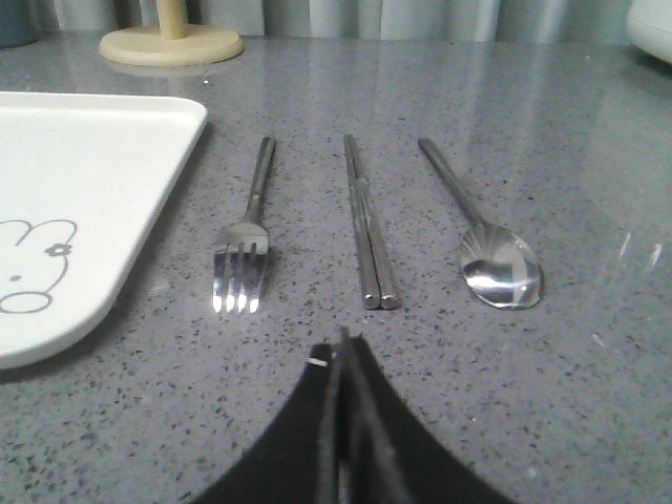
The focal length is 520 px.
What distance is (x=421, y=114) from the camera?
0.420 metres

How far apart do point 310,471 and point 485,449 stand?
116 mm

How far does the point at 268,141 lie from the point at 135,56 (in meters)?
0.241

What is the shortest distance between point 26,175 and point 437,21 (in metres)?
0.517

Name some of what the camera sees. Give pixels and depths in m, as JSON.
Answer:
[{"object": "chopsticks", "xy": [368, 225], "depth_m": 0.267}, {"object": "fork", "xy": [244, 247], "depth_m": 0.231}, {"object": "shiny spoon", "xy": [494, 257], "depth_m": 0.253}]

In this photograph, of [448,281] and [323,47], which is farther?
[323,47]

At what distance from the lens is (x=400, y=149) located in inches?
14.24

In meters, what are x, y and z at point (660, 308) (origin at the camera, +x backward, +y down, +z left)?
(-0.225, 0.029, -0.142)

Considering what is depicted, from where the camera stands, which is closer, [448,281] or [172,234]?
[448,281]

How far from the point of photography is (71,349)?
19.5cm

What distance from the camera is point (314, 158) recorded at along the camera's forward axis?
0.346 meters

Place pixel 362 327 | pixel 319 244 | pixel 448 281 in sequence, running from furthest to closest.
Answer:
pixel 319 244
pixel 448 281
pixel 362 327

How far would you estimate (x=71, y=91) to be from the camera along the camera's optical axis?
17.33 inches

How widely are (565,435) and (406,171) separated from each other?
0.196m

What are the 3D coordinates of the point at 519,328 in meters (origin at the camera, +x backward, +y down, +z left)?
(-0.212, 0.036, -0.076)

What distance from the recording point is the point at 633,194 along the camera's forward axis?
12.34 inches

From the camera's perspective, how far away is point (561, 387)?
7.34 inches

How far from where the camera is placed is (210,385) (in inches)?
7.18
